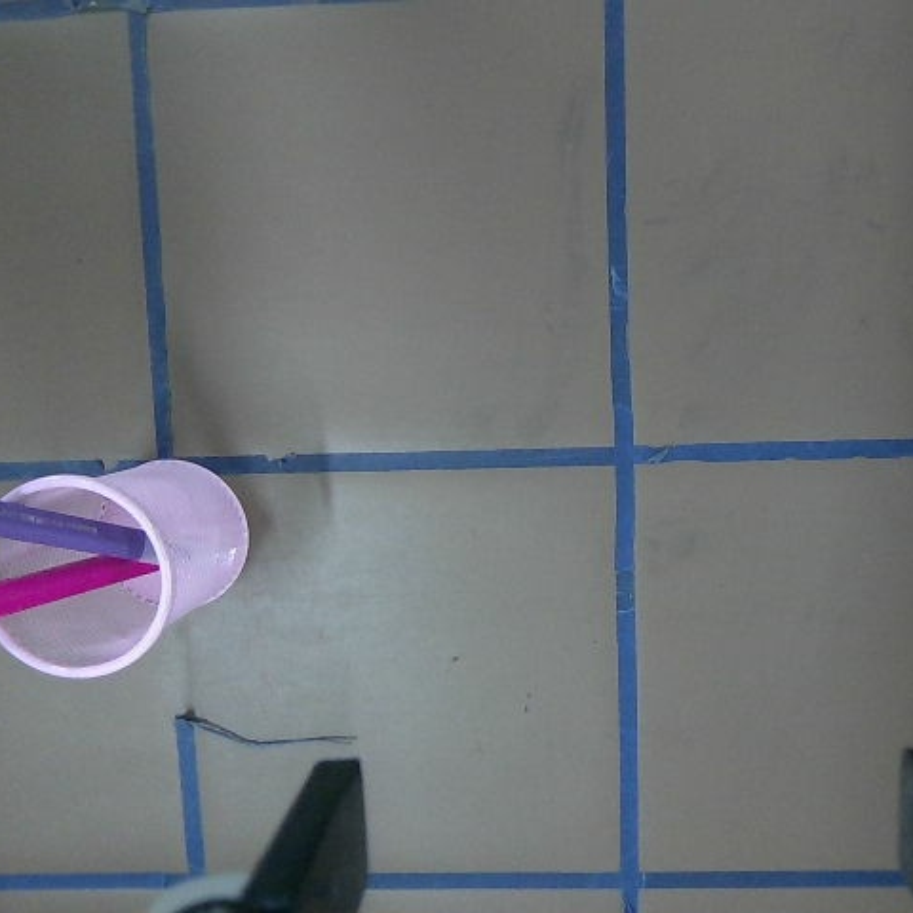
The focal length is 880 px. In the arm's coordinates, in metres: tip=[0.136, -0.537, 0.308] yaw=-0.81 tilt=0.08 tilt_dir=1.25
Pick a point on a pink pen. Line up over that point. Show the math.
Pink pen: at (6, 598)
Going straight down, the gripper lands at: (607, 537)
Offset right in the image ≈ -0.259 m
Offset up in the image ≈ -0.008 m
Image right, in the arm's axes = (cos(yaw), sin(yaw)) = (cos(-0.81), sin(-0.81)) = (0.689, -0.724)
Image up, in the arm's axes = (-sin(yaw), cos(yaw)) = (0.724, 0.689)
Move = offset right * image right + offset up * image up = -0.259 * (0.689, -0.724) + (-0.008) * (0.724, 0.689) = (-0.184, 0.182) m
Goal = tip + move = (0.136, -0.537) + (-0.184, 0.182) = (-0.048, -0.355) m
Distance to move = sqrt((-0.184)^2 + 0.182^2) = 0.259 m
Lined up already (within 0.02 m)? 0.259 >= 0.02, so no
